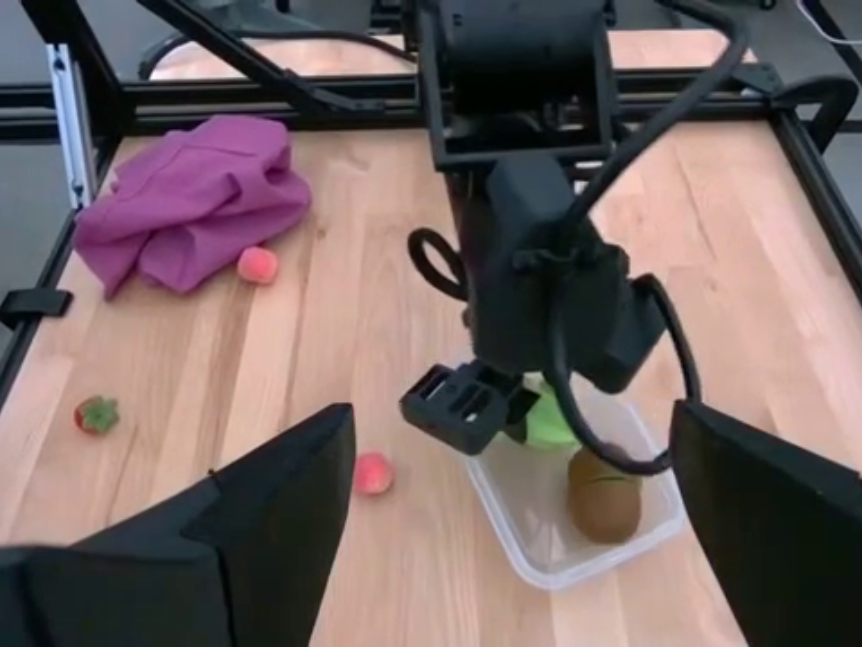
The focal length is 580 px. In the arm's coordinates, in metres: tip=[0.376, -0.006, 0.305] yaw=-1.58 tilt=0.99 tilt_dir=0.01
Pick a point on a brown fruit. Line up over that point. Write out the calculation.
Brown fruit: pixel (602, 487)
Spot straight below the gripper: below the picture
Error right in the picture ≈ 0.076 m
Error up in the picture ≈ 0.087 m
Picture right, in the arm's axes = (cos(yaw), sin(yaw)) = (cos(-1.58), sin(-1.58)) = (-0.009, -1.000)
Picture up, in the arm's axes = (-sin(yaw), cos(yaw)) = (1.000, -0.009)
Move = error right × picture right + error up × picture up = 0.076 × (-0.009, -1.000) + 0.087 × (1.000, -0.009) = (0.086, -0.077) m
Target = tip + move = (0.376, -0.006) + (0.086, -0.077) = (0.462, -0.083) m
Distance to move = √(0.086² + (-0.077)²) = 0.115 m
Already lined up (within 0.02 m)? 0.115 ≥ 0.02, so no
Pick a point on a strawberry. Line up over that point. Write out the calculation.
Strawberry: pixel (96, 414)
Spot straight below the gripper: below the picture
Error right in the picture ≈ -0.291 m
Error up in the picture ≈ 0.153 m
Picture right, in the arm's axes = (cos(yaw), sin(yaw)) = (cos(-1.58), sin(-1.58)) = (-0.009, -1.000)
Picture up, in the arm's axes = (-sin(yaw), cos(yaw)) = (1.000, -0.009)
Move = error right × picture right + error up × picture up = -0.291 × (-0.009, -1.000) + 0.153 × (1.000, -0.009) = (0.156, 0.290) m
Target = tip + move = (0.376, -0.006) + (0.156, 0.290) = (0.532, 0.284) m
Distance to move = √(0.156² + 0.290²) = 0.329 m
Already lined up (within 0.02 m)? 0.329 ≥ 0.02, so no
